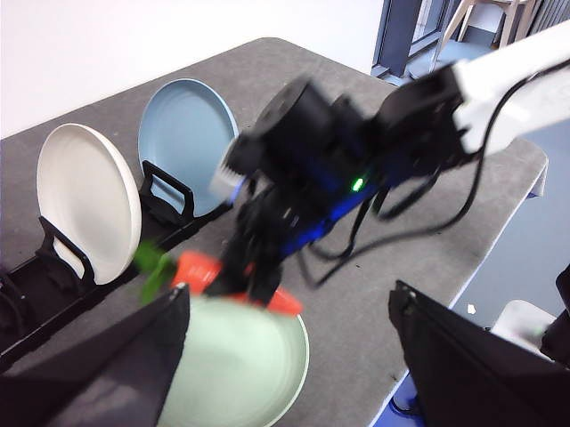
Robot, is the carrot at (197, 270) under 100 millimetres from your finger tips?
No

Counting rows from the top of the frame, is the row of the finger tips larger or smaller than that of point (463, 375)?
Smaller

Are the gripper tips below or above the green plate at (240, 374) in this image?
Above

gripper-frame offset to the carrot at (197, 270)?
8.6 centimetres left; 10.7 centimetres down; 21.4 centimetres forward

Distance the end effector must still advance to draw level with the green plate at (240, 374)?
Approximately 25.6 centimetres

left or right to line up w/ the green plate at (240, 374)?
Left

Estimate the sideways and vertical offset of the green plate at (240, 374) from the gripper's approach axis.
5.8 centimetres left; 26.3 centimetres down

